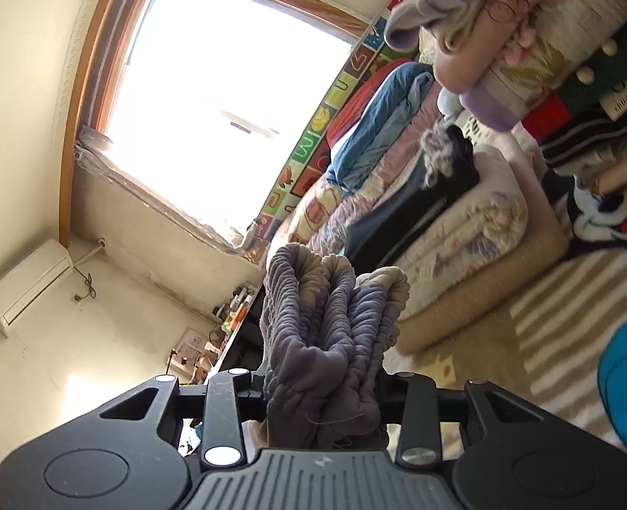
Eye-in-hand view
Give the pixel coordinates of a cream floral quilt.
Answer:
column 464, row 233
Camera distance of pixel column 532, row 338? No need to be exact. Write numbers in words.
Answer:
Twenty-three centimetres
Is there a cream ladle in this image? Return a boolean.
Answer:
False
